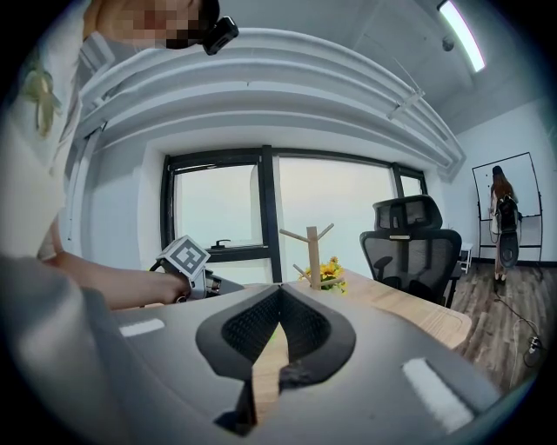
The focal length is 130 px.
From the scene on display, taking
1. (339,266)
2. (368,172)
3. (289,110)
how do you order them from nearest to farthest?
1. (339,266)
2. (289,110)
3. (368,172)

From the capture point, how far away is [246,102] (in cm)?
77.9

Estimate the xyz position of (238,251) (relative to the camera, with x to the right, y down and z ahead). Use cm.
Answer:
(-32.1, 24.1, 98.5)

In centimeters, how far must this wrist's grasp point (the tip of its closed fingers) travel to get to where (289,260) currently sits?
104.7

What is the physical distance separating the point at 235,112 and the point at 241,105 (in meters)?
0.086

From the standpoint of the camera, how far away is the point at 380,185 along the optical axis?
132.3 cm

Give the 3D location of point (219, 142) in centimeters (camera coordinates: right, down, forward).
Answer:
(-49.1, -63.5, 92.5)

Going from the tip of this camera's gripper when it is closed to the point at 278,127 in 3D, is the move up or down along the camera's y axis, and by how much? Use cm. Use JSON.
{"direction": "up", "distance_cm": 71.8}

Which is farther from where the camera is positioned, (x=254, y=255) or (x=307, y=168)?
(x=307, y=168)

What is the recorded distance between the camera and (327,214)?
3.904 feet

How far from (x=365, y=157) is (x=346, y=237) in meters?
0.936

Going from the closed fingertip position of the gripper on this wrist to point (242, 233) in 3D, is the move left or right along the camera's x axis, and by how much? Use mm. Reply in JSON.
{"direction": "left", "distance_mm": 308}

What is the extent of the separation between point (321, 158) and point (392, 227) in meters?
0.976

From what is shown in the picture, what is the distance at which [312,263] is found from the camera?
26.3 cm

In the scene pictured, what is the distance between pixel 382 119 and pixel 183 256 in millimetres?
1687

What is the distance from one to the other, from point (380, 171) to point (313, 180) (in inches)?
38.07

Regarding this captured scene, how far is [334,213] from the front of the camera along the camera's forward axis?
47.28 inches

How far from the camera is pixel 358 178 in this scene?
1.274 meters

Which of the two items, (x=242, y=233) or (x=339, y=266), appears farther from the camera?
(x=242, y=233)

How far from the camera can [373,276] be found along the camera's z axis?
0.686m

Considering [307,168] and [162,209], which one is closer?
[162,209]

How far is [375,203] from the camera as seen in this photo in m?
0.571

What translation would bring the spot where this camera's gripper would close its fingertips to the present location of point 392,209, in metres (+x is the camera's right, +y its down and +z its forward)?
(0.493, -0.100, 0.362)

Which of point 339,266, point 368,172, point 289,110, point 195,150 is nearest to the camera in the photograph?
point 339,266

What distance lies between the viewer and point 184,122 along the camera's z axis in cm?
71.2

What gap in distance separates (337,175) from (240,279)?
133.2 centimetres

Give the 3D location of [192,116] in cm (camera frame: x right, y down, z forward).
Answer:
(-66.1, -79.5, 72.8)
